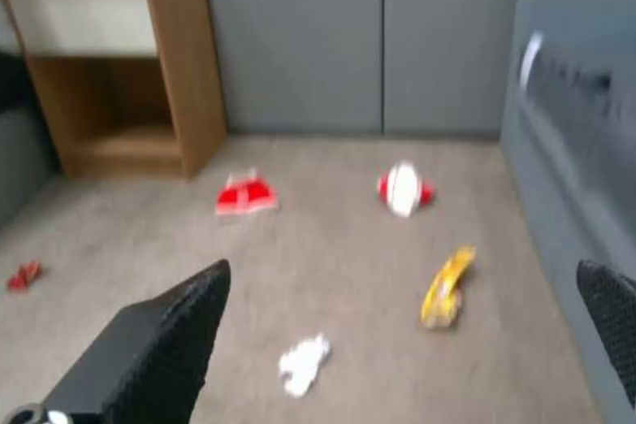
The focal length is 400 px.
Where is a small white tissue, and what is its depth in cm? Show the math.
Pixel: (298, 365)
Edge pixels: (284, 388), (320, 334)
Span in the image = sqrt((320 - 284)**2 + (388 - 334)**2) = 65 px
Actual span ~ 10.5 cm
Distance from the camera = focal length * actual span / span in the image = 400 * 10.5 / 65 = 64.6 cm
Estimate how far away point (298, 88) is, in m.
1.356
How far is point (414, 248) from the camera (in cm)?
90.1
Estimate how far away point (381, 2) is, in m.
1.209
